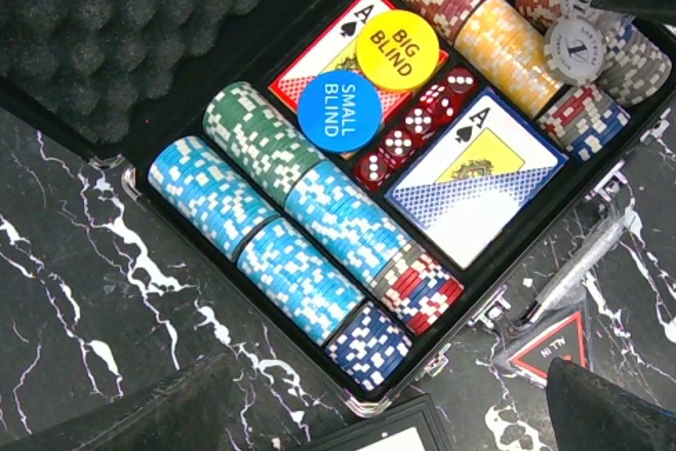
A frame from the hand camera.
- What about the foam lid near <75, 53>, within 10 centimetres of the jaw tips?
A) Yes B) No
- B)
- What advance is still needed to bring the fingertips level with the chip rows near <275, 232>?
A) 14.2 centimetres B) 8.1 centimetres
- A)
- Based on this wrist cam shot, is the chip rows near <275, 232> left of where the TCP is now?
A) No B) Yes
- B)
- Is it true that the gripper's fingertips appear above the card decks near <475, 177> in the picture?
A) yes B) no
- B)
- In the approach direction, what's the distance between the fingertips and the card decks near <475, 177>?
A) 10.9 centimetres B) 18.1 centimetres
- B)
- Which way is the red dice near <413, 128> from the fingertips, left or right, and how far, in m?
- right by 0.012 metres
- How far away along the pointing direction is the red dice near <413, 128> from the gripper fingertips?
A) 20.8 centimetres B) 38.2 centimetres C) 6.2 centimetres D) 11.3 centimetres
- A)
